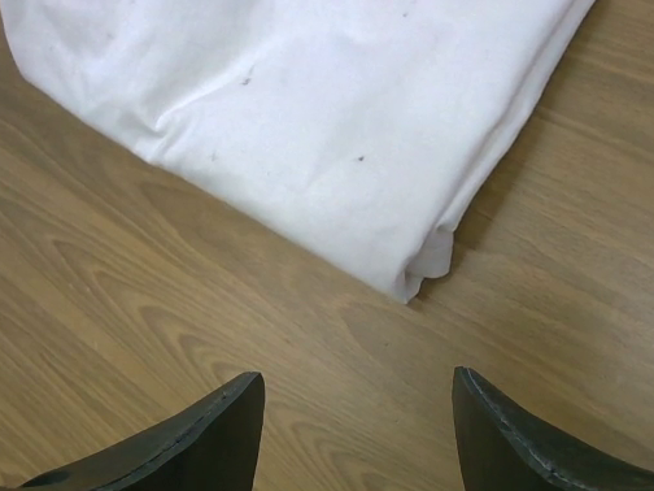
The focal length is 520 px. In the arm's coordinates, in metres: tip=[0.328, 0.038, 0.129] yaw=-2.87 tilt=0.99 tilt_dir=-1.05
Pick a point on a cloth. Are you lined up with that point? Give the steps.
Cloth: pixel (351, 122)
Going straight down, the gripper lands at: (443, 369)
Offset right in the image ≈ -0.030 m
Offset up in the image ≈ 0.111 m
Image right, in the arm's axes = (cos(yaw), sin(yaw)) = (cos(-2.87), sin(-2.87)) = (-0.963, -0.268)
Image up, in the arm's axes = (-sin(yaw), cos(yaw)) = (0.268, -0.963)
Move = offset right * image right + offset up * image up = -0.030 * (-0.963, -0.268) + 0.111 * (0.268, -0.963) = (0.059, -0.099) m
Goal = tip + move = (0.328, 0.038) + (0.059, -0.099) = (0.387, -0.061) m
Length of the move = sqrt(0.059^2 + (-0.099)^2) = 0.115 m
Lined up (within 0.02 m)? 0.115 >= 0.02, so no
